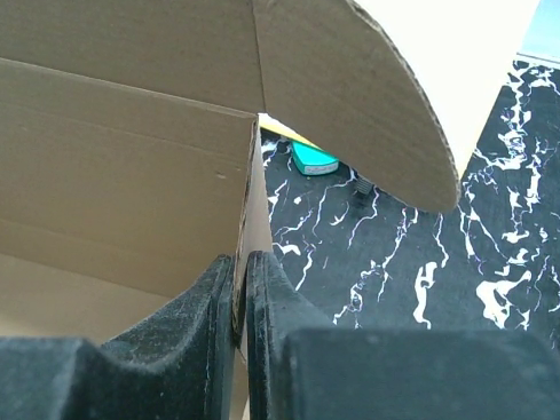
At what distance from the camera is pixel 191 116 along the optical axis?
5.71 inches

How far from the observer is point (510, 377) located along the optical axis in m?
0.03

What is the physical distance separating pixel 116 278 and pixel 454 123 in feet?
0.95

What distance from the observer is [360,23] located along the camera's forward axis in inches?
3.59

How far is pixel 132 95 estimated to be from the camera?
14.4 centimetres

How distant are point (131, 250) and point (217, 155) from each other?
13.6 centimetres

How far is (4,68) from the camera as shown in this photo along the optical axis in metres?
0.15

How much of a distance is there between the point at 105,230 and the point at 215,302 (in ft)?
0.55

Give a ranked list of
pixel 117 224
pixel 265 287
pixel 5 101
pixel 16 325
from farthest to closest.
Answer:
pixel 16 325 > pixel 117 224 > pixel 5 101 > pixel 265 287

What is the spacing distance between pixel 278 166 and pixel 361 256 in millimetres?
113

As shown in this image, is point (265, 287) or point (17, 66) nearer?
point (265, 287)

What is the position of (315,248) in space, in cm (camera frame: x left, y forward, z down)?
(-2.9, 36.9, 3.2)

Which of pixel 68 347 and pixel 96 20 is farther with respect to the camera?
pixel 96 20

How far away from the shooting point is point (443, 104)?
370mm

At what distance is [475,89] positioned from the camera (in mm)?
364

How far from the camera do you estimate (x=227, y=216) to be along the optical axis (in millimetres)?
197

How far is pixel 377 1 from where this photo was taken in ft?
1.25

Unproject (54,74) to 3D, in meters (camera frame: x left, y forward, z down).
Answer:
(0.074, 0.145, -0.045)

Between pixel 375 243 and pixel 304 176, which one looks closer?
pixel 375 243

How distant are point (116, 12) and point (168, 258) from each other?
17.0 centimetres

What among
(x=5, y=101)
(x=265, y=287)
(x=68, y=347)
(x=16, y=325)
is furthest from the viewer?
(x=16, y=325)

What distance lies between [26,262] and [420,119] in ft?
1.11

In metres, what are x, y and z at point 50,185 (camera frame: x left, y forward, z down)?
(0.113, 0.219, -0.012)
